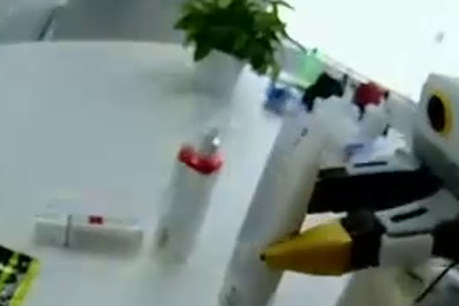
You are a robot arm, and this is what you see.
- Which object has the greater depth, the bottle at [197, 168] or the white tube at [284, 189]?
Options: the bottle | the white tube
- the bottle
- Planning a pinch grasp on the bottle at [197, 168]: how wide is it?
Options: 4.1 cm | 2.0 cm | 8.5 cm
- 4.1 cm
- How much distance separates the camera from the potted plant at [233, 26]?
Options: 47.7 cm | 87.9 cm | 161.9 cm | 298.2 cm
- 87.9 cm
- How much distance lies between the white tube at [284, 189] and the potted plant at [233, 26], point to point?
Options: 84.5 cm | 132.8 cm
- 84.5 cm
